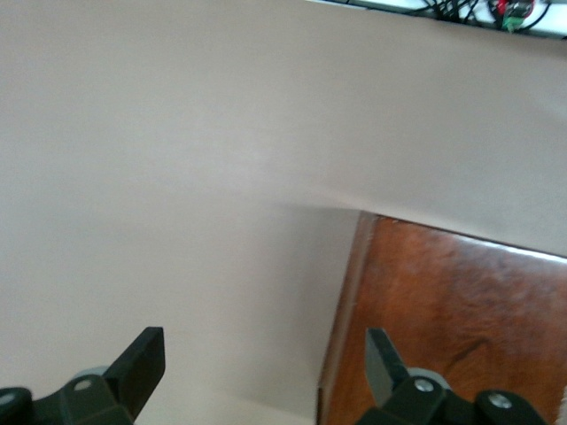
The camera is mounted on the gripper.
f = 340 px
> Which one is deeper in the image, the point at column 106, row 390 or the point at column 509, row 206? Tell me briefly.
The point at column 509, row 206.
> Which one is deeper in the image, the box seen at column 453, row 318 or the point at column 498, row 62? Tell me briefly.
The point at column 498, row 62.
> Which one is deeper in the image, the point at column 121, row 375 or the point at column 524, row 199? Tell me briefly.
The point at column 524, row 199.
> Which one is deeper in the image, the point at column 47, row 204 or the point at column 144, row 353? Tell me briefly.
The point at column 47, row 204.
